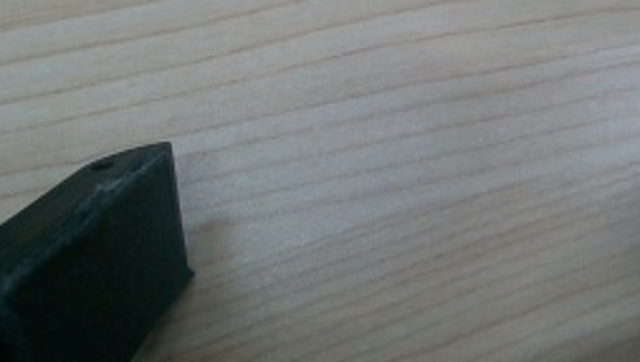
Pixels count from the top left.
Between the surface at x=403, y=117 and the surface at x=170, y=196, the nearer to the camera turns out to be the surface at x=170, y=196.
The distance from the camera to the surface at x=320, y=54 comes out to 4 inches.
The distance from the camera to the surface at x=304, y=322 comes out to 4 inches.
